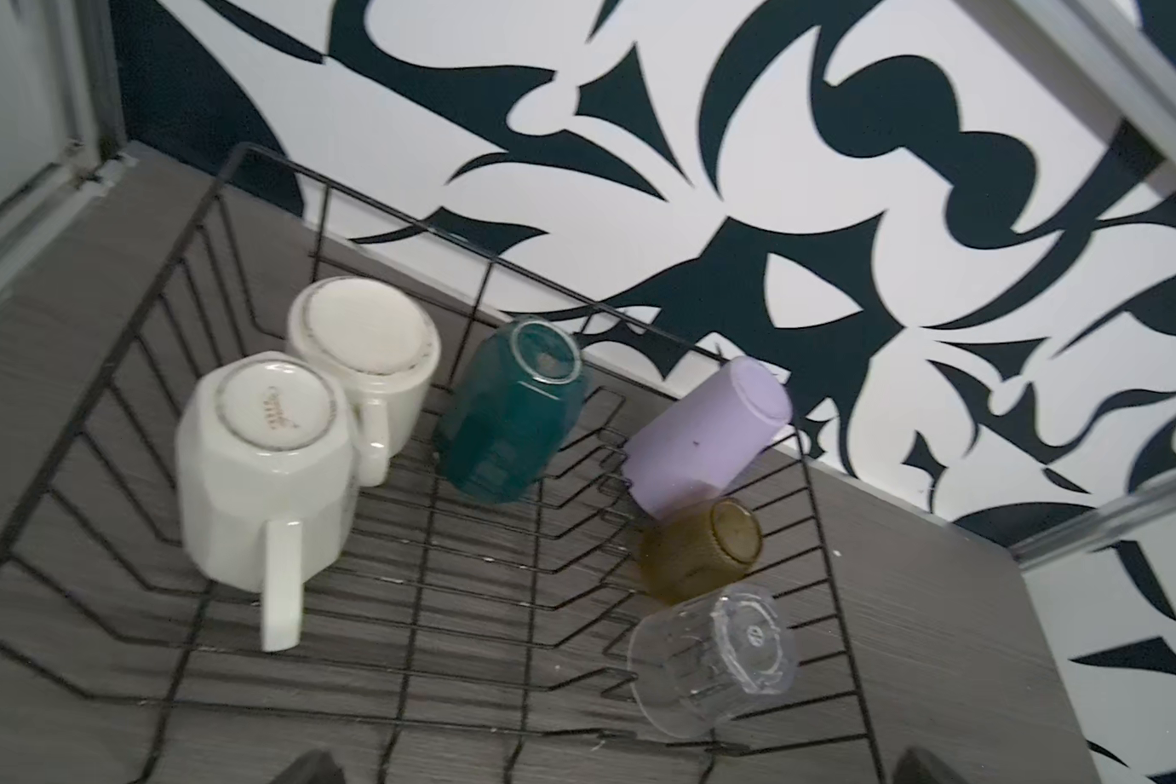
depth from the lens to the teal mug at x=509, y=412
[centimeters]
34.4 centimeters
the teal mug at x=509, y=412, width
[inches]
2.9 inches
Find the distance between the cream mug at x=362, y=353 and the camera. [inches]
12.4 inches
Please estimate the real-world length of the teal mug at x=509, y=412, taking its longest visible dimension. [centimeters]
12.7 centimeters
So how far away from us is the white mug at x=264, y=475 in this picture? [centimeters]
23.4 centimeters
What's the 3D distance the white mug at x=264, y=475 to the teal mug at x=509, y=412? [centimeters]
14.1 centimeters
